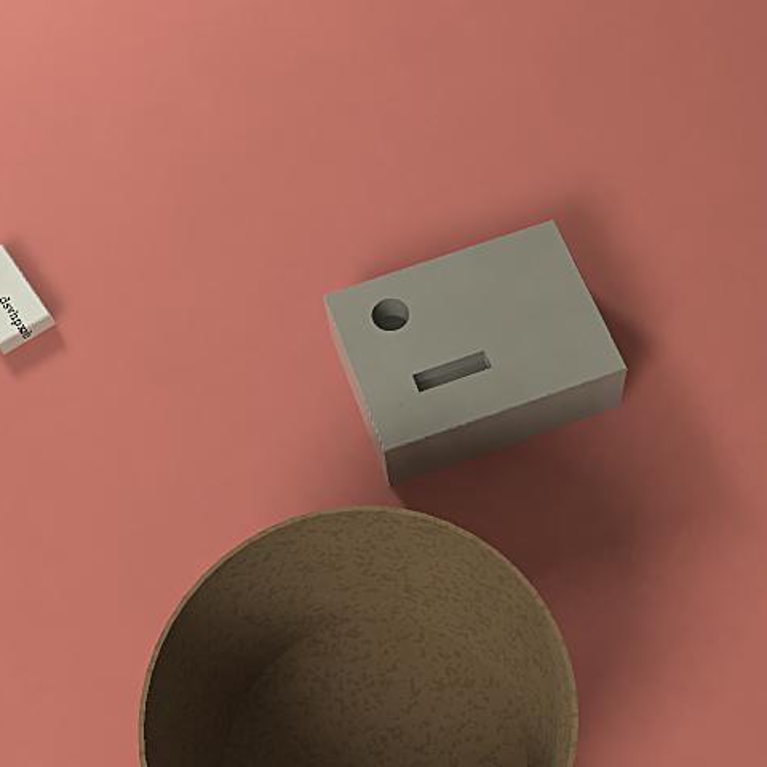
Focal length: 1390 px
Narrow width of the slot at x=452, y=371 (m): 0.010
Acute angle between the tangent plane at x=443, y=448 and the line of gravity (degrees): 0
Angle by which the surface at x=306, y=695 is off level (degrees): 0
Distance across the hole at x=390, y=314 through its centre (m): 0.018
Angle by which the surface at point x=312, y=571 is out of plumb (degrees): 8
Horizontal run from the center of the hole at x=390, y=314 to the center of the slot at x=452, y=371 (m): 0.042
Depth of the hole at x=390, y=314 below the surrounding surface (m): 0.016
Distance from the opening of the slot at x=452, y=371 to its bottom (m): 0.009
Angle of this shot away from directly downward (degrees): 28
